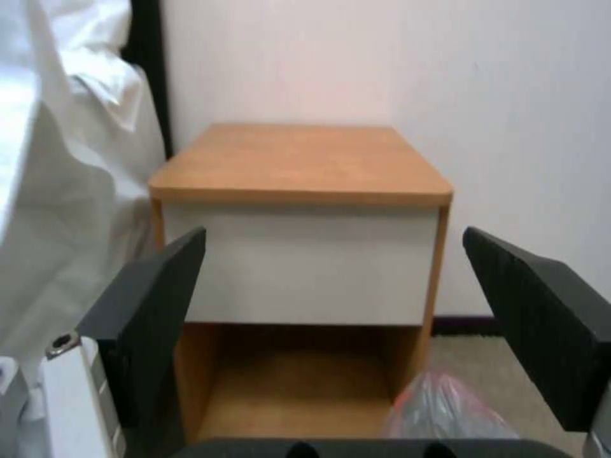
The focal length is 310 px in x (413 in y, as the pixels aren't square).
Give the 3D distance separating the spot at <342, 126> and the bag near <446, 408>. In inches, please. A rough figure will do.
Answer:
19
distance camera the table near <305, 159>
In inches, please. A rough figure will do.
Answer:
19
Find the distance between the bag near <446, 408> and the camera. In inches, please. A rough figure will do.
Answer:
12
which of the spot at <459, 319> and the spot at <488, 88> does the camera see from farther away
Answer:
spot at <459, 319>
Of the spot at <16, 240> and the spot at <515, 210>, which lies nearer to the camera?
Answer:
spot at <16, 240>
